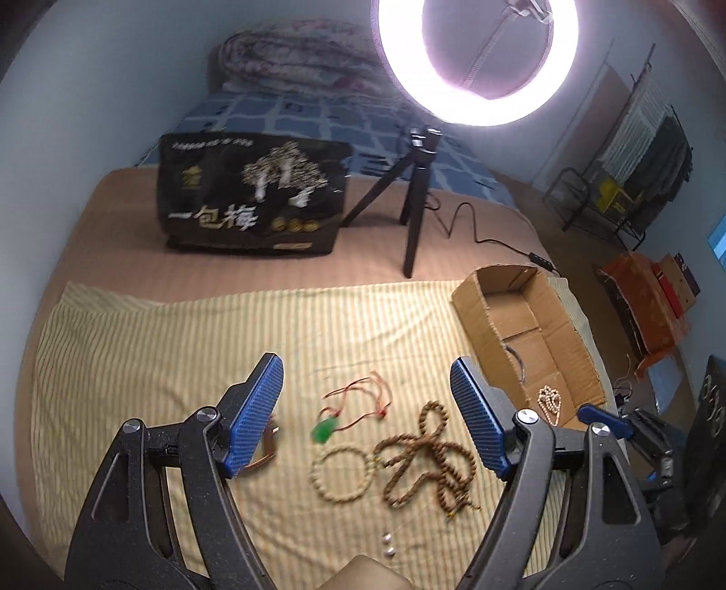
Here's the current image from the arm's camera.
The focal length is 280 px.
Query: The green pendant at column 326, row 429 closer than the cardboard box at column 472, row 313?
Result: yes
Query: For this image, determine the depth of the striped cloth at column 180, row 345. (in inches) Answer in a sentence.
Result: In camera coordinates, the striped cloth at column 180, row 345 has a depth of 9.6 in.
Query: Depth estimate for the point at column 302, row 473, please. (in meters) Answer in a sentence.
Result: The distance between the lens and the point at column 302, row 473 is 0.211 m.
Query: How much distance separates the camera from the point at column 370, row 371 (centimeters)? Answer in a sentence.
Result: The point at column 370, row 371 appears at a camera distance of 29.2 cm.
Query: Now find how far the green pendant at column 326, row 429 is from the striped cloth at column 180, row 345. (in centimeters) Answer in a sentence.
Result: The distance from the striped cloth at column 180, row 345 to the green pendant at column 326, row 429 is 17.3 cm.
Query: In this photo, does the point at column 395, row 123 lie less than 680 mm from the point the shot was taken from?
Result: no
